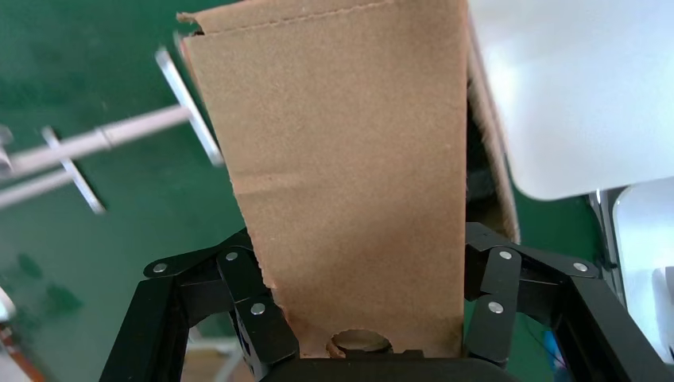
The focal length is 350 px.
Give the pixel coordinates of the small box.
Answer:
(350,158)

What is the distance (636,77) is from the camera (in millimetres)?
408

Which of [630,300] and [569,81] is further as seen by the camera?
[630,300]

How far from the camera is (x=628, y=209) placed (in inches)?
30.89

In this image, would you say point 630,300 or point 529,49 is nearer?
point 529,49

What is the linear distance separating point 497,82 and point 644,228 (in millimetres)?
641

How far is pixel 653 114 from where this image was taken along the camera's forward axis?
1.380 feet

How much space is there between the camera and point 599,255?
3.288ft

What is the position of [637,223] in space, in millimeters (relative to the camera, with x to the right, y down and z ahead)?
(690, 65, 790)

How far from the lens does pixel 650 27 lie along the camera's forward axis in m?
0.381

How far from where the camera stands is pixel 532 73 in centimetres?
43.5

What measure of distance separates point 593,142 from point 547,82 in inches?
4.20

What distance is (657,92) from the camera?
40.9 centimetres

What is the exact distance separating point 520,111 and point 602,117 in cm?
9.8

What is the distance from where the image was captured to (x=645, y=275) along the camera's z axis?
0.831 meters

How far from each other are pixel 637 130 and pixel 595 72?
95mm

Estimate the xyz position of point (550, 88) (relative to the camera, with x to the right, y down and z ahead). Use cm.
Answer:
(27.2, -13.6, 43.8)
